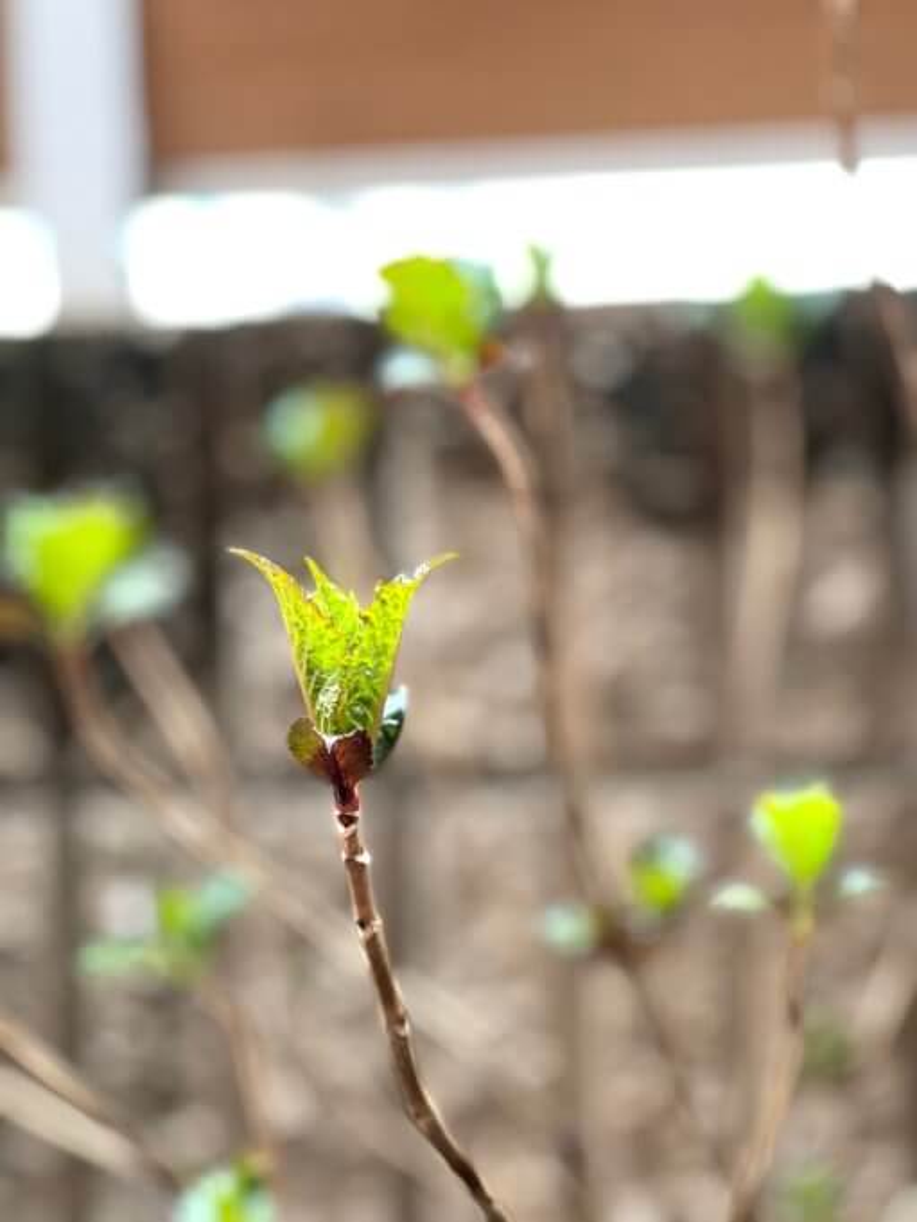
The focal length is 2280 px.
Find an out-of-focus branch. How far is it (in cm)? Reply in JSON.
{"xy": [548, 650], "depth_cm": 50.9}
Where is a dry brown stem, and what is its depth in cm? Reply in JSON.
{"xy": [243, 856], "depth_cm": 58.2}
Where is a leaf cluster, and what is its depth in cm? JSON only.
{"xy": [174, 933], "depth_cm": 52.1}
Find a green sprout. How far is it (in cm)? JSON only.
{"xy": [343, 670], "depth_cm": 34.4}
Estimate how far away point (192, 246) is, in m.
0.730
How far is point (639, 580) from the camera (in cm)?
67.5
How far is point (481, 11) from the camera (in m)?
0.692
